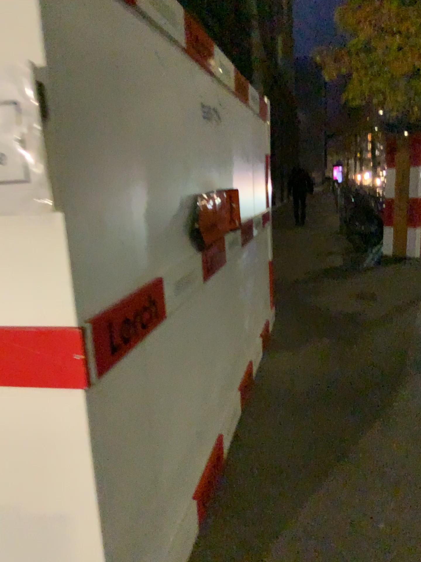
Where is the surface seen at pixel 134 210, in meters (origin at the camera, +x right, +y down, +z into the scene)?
(-0.23, -0.19, 1.39)

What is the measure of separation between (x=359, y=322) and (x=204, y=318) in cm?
277

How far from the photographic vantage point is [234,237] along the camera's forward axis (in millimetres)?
3229

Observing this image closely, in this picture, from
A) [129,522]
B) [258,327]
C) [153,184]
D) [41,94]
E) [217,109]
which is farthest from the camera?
[258,327]

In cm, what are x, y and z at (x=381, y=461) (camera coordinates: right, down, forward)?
(88, 96, 238)

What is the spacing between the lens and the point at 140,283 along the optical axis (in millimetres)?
1452

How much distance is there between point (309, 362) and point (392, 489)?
157 cm

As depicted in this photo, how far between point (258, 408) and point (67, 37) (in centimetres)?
249

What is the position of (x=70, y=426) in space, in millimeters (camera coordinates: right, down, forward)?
(-344, 372, 1144)

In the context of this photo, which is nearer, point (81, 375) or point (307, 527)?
point (81, 375)

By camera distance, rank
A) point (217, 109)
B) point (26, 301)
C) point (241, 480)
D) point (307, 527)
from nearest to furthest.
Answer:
point (26, 301)
point (307, 527)
point (241, 480)
point (217, 109)

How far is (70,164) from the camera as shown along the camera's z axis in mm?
1036

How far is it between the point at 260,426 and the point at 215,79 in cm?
198

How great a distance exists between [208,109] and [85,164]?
1407 millimetres

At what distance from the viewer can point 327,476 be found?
2268mm

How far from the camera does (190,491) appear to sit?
73.4 inches

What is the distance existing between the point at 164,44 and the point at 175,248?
29.4 inches

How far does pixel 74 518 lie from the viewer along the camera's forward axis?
1.18 meters

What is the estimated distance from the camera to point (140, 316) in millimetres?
1422

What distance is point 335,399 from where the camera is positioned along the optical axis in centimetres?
303

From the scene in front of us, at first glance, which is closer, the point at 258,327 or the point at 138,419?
the point at 138,419

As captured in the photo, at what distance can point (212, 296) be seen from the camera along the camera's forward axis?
8.15 ft
